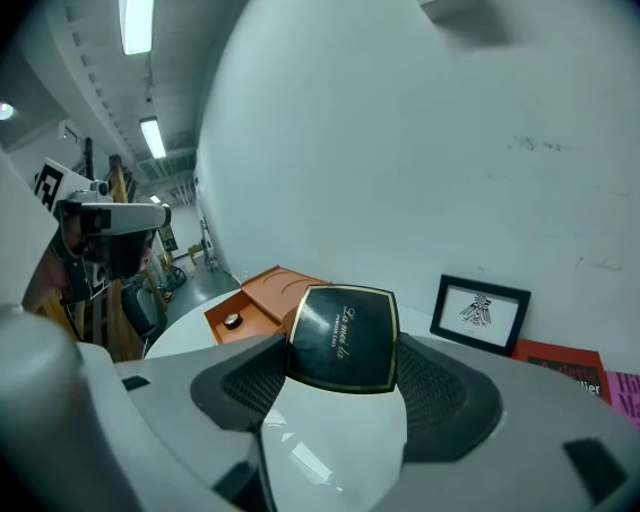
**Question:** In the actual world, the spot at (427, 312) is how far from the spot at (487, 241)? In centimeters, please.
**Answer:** 19.3

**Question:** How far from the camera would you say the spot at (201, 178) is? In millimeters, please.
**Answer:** 2187

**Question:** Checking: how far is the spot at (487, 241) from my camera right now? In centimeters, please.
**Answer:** 18.8

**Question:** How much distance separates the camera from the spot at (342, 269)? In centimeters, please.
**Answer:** 48.7

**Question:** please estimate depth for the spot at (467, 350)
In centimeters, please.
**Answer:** 5.4

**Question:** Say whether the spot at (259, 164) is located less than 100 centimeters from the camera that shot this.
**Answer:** Yes.

